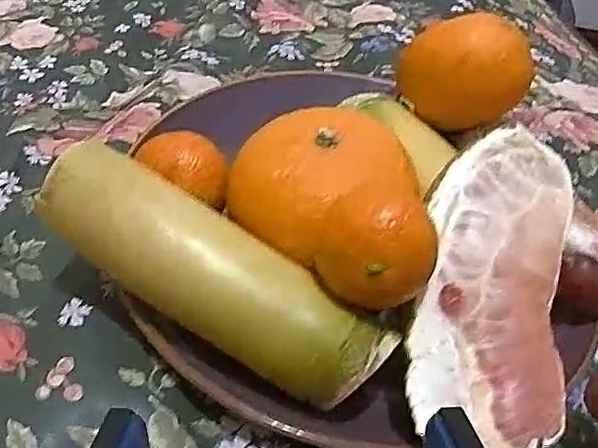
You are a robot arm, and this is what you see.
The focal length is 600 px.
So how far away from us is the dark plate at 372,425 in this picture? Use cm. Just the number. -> 17.2
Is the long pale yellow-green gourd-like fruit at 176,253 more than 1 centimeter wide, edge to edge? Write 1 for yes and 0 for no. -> 1
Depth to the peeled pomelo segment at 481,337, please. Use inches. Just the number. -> 6.6
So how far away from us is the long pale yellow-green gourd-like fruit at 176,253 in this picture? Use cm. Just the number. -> 16.6
